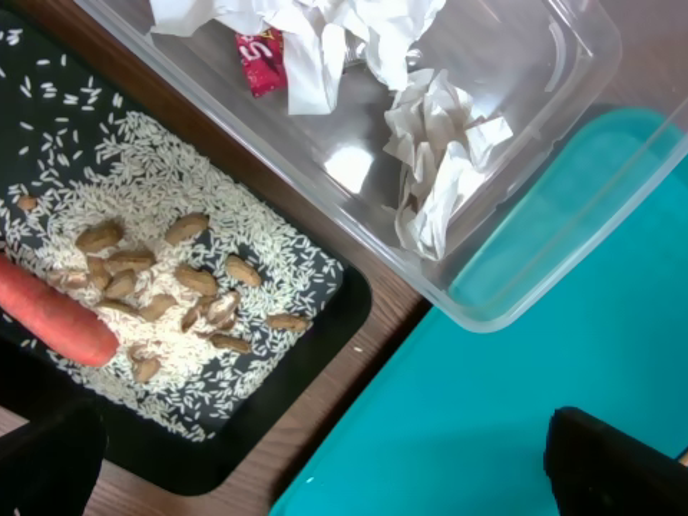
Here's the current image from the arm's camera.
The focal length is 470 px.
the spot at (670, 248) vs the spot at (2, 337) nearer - the spot at (2, 337)
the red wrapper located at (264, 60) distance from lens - 22.6 cm
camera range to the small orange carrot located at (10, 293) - 25.5 cm
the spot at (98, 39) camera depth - 24.4 cm
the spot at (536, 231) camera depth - 29.4 cm
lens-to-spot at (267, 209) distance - 28.4 cm
